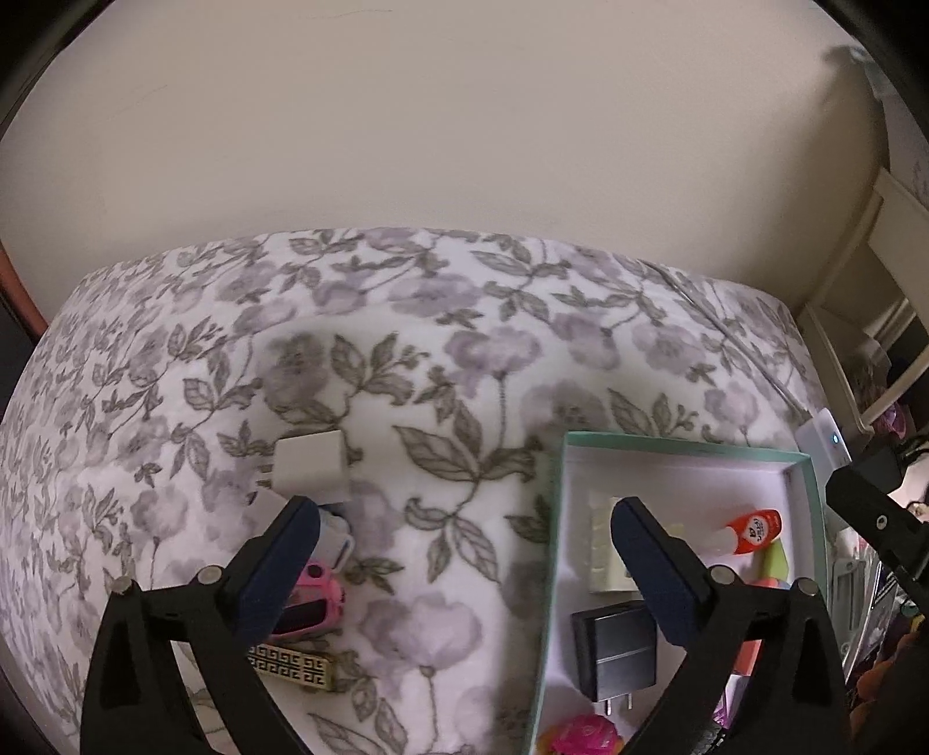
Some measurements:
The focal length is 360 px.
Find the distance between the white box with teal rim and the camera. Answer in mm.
203 mm

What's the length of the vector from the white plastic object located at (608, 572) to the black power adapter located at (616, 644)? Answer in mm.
48 mm

